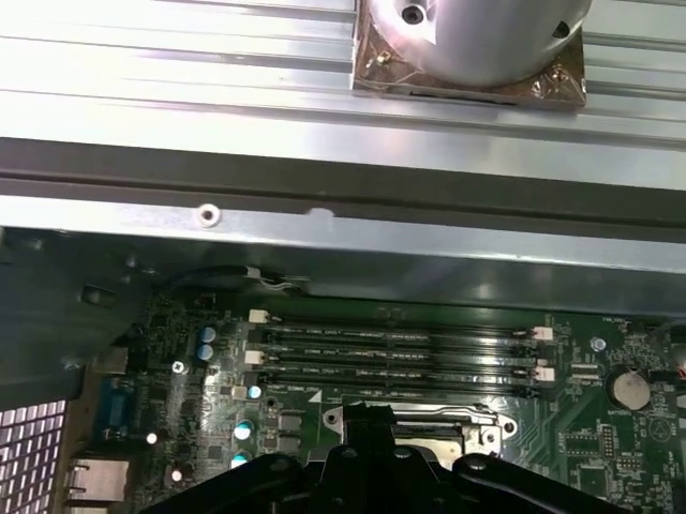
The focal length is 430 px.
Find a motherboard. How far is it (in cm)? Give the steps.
Location: (234, 379)
Edge pixels: (102, 400), (676, 401)
Span in the image = sqrt((676 - 102)**2 + (401 - 400)**2) = 574 px
Physical span ~ 31.0 cm
Distance from the camera = focal length * physical span / span in the image = 430 * 31.0 / 574 = 23.2 cm
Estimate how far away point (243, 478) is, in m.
0.101
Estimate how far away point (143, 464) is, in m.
0.208
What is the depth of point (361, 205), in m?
0.091
